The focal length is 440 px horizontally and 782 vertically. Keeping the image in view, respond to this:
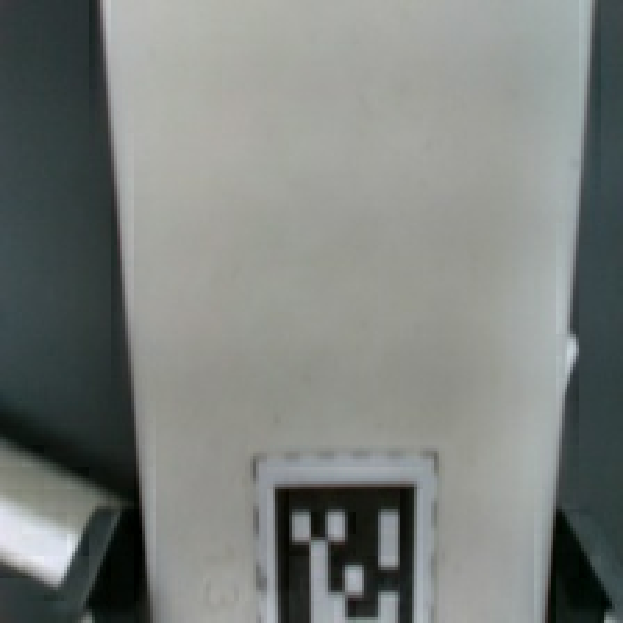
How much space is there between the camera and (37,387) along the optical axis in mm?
265

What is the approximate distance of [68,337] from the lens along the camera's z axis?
25.9cm

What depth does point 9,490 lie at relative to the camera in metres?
0.26

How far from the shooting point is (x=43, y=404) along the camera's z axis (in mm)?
267

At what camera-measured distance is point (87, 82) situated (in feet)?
0.77

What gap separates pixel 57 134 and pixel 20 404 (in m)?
0.10

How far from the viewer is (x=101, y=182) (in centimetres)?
24.3

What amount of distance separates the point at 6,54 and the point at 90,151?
0.05m

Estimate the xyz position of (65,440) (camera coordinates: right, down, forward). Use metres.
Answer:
(-0.154, 0.046, 0.271)

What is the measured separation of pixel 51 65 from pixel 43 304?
77mm

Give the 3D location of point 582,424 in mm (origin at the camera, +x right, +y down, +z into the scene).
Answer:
(163, 41, 270)

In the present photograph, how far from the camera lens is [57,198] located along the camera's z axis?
245 mm

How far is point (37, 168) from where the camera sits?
24.2 cm

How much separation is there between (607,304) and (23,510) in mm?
343

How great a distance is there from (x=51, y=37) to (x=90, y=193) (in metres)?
0.05

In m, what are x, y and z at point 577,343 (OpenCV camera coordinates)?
(0.154, 0.012, 0.260)

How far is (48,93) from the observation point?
235 millimetres
